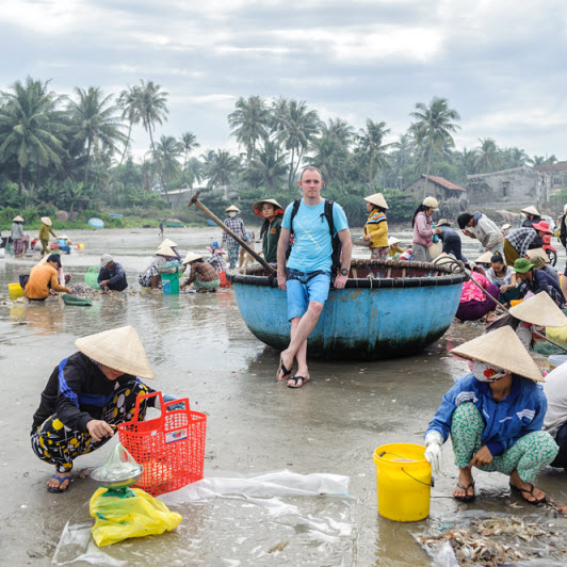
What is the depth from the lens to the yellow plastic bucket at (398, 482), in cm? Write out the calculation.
Edges: (402, 442), (402, 522)
Physical span across the view ~ 38.0 cm
Apparent span = 522 - 442 = 80 px
Focal length ~ 640 px
Distance = focal length * physical span / apparent span = 640 * 38.0 / 80 = 304.0 cm
